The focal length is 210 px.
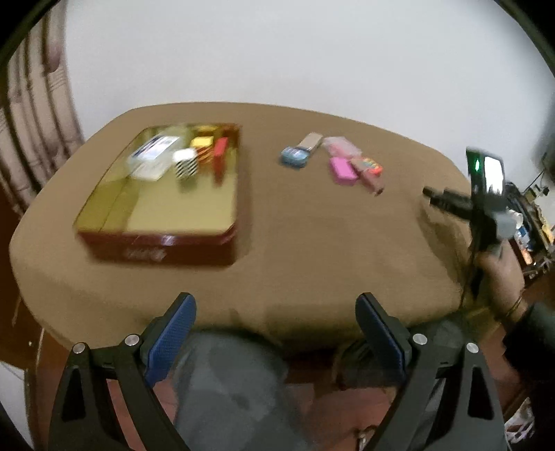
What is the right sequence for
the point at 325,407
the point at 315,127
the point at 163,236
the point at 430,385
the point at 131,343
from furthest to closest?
the point at 325,407 → the point at 315,127 → the point at 163,236 → the point at 131,343 → the point at 430,385

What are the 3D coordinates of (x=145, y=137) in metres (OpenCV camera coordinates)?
(-0.222, -0.164, 0.284)

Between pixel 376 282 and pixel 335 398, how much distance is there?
0.674 meters

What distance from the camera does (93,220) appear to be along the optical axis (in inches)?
7.36

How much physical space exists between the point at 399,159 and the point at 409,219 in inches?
9.23

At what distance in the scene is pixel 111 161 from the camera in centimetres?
30.4

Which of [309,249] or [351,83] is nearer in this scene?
[309,249]

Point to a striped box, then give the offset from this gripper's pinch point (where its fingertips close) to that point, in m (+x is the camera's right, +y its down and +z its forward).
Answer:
[186,167], offset (-0.129, -0.131, 0.143)

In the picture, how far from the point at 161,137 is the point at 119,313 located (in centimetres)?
27.5

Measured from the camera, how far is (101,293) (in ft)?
0.548

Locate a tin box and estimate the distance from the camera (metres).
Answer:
(114, 208), 0.236 metres

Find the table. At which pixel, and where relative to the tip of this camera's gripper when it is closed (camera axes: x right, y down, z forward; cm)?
(312, 243), offset (4.2, -2.5, 12.0)

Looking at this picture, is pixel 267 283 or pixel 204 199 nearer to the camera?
pixel 267 283

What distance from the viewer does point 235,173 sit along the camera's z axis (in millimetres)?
311

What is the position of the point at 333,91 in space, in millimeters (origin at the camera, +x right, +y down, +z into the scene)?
(162, -417, 505)

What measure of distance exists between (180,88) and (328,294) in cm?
67.6

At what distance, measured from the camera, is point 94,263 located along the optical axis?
184mm

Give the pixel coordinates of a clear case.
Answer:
(153, 156)

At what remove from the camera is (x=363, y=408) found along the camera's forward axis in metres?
0.577

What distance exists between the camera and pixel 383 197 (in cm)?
33.3

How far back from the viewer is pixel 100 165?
0.295 meters
